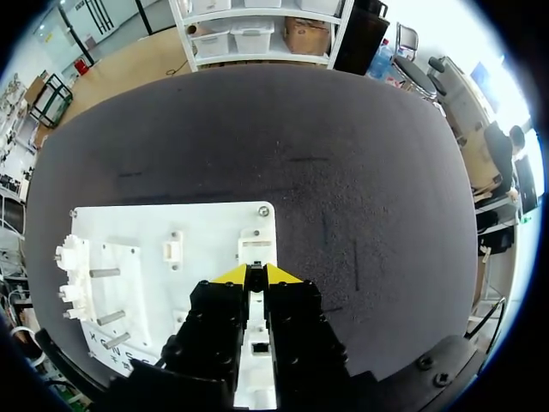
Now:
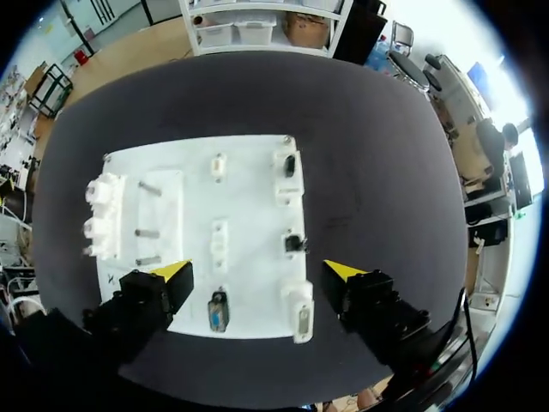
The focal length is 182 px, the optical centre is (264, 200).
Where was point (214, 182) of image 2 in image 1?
[169, 268]
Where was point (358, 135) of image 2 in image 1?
[368, 185]
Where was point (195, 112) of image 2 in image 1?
[152, 163]
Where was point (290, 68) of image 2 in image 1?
[277, 87]
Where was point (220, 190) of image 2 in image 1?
[177, 277]
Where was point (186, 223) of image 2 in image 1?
[149, 308]
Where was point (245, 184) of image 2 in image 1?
[207, 273]
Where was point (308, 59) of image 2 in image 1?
[302, 73]
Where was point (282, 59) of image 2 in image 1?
[267, 76]
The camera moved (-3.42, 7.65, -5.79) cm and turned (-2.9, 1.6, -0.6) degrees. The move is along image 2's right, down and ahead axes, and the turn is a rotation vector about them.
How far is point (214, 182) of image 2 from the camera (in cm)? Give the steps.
Same point in image 1: (169, 268)
Lens distortion: too large to triangulate
Depth ≈ 20.6 cm
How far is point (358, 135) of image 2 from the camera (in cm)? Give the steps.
Same point in image 1: (368, 185)
Lens distortion: too large to triangulate
Depth ≈ 24.2 cm
